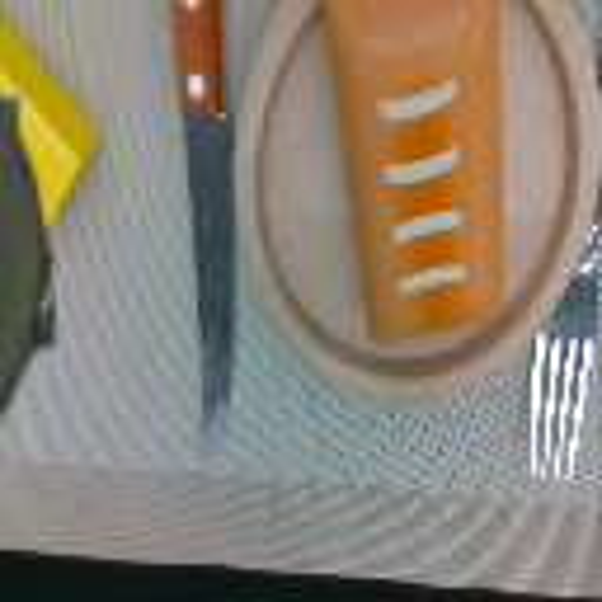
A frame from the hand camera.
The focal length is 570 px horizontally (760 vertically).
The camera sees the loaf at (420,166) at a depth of 169 millimeters.
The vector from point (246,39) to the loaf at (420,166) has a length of 67 millimeters.
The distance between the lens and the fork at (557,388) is 239 millimeters.
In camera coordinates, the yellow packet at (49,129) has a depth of 187 millimeters.
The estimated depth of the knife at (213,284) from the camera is 218 millimeters.
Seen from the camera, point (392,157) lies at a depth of 169 millimeters.
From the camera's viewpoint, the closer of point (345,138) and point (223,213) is point (345,138).
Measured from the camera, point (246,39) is 190 millimeters away.
